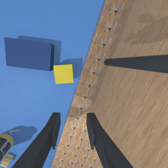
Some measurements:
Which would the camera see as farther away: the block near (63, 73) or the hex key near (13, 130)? The hex key.
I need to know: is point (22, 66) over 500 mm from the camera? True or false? False.
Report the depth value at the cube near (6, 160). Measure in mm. About 270 mm.
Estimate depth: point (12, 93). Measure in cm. About 23.2 cm.
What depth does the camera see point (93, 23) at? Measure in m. About 0.212 m.
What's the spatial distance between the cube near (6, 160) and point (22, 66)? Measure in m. About 0.343 m.
